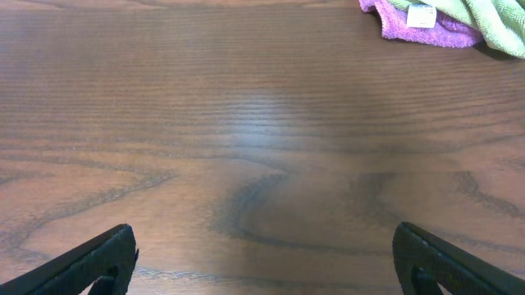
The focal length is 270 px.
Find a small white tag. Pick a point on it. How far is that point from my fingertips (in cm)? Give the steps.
Where the fingertips would meet: pixel (259, 244), depth ≈ 9.5 cm
Small white tag: pixel (422, 11), depth ≈ 22.6 cm
Forward = object depth − fingertip depth = 22.6 − 9.5 = 13.1 cm
Right of the fingertips ≈ 13.9 cm
Down from the fingertips ≈ -15.1 cm
Distance = √(forward² + right² + down²) = √(13.1² + 13.9² + (-15.1)²) = 24.3 cm
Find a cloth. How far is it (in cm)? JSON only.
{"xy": [495, 16], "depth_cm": 20.9}
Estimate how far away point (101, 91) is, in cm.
22.6
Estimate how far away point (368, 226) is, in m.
0.178
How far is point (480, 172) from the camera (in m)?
0.194
